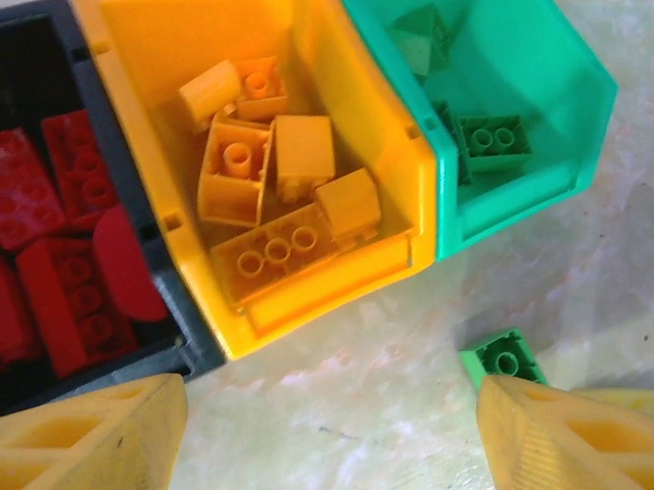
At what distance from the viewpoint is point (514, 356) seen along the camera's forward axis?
0.743 ft

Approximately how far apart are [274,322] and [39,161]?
6.07 inches

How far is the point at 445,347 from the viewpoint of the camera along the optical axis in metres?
0.24

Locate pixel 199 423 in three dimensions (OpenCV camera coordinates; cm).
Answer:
(-6.7, 9.4, 21.0)

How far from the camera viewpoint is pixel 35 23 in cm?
16.8

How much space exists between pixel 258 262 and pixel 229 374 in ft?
0.21

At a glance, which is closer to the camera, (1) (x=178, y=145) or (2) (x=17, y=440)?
(2) (x=17, y=440)

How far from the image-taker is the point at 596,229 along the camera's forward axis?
28.2cm

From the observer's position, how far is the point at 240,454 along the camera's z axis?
0.21 meters

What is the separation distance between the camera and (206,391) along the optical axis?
0.21 m

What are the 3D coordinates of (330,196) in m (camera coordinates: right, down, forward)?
(0.002, -0.026, 0.219)

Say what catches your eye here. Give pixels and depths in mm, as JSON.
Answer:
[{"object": "rectangular orange-yellow plastic bin", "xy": [317, 296], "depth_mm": 199}]

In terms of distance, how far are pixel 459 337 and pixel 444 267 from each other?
1.72 inches

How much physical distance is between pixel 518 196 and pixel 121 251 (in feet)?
0.71

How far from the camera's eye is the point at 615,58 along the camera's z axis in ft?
1.09

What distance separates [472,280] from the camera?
0.26m

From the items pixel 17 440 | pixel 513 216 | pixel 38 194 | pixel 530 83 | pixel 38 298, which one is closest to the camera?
pixel 17 440

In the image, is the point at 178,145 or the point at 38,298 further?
the point at 178,145
